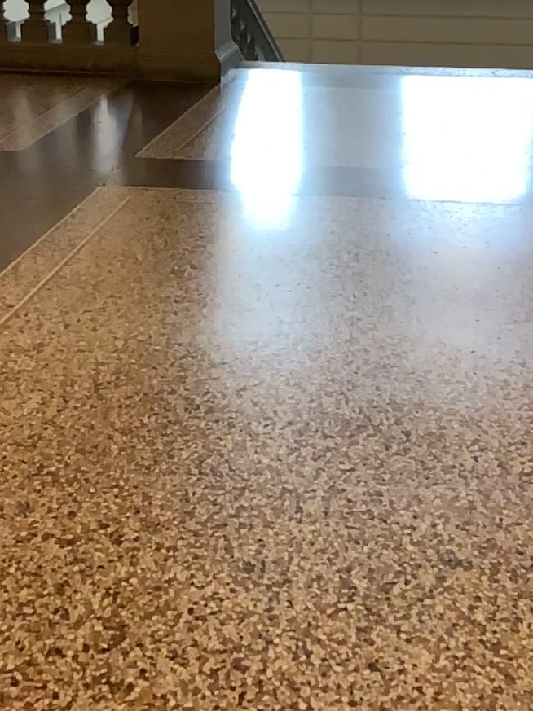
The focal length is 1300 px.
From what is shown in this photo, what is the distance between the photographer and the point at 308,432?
11.1 feet

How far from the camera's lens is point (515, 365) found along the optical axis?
12.5 ft

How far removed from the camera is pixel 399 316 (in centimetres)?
417

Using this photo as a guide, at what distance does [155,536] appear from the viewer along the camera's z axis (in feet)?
9.49

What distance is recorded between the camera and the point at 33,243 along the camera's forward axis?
4.82 meters

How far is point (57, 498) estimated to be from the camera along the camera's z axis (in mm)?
3042

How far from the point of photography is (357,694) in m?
2.37

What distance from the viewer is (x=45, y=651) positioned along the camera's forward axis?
2486 mm

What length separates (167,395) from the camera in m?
3.59
